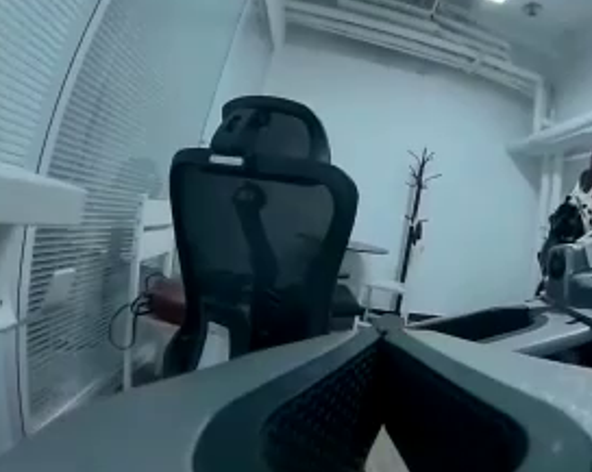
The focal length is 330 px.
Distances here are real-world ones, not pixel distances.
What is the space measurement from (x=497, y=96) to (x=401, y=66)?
1.269 meters

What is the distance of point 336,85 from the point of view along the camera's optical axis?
316.7 centimetres

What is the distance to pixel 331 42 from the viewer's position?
10.404 feet

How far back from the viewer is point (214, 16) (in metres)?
1.518

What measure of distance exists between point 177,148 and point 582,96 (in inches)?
143.74

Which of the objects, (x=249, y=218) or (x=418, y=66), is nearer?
(x=249, y=218)

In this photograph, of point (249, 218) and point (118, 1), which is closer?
point (249, 218)

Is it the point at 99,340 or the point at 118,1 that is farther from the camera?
the point at 99,340

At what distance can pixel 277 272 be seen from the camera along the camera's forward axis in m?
0.728

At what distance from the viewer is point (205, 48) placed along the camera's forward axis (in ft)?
5.153

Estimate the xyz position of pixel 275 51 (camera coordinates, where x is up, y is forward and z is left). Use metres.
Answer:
(1.832, 3.037, 0.280)

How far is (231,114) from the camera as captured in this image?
683 mm

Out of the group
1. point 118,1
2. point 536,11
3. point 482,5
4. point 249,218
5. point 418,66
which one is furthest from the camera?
point 418,66

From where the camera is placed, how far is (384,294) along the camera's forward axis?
2.958m

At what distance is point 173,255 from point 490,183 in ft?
10.509

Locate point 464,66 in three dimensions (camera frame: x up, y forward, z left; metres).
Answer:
(1.836, 2.942, -1.791)

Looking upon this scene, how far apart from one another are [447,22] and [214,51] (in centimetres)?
252.7

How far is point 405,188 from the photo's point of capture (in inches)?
125.43

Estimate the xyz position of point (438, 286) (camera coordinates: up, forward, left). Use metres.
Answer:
(-0.559, 3.212, -1.427)

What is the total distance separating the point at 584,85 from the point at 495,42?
1096 mm

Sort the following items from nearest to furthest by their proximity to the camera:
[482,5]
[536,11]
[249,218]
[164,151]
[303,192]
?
[303,192], [249,218], [164,151], [536,11], [482,5]

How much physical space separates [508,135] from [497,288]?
1.803m

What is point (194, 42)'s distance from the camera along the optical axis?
1.441 m
